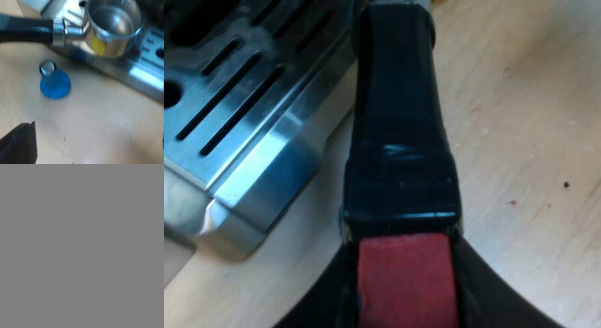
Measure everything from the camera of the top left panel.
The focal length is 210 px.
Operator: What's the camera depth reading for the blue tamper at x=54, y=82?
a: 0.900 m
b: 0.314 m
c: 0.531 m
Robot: b: 0.314 m
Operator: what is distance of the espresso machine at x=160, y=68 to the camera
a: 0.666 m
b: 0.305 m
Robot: b: 0.305 m
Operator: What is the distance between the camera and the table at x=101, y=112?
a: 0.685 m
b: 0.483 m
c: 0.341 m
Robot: c: 0.341 m
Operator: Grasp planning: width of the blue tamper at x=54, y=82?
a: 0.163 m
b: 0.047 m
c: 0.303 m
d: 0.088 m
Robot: b: 0.047 m
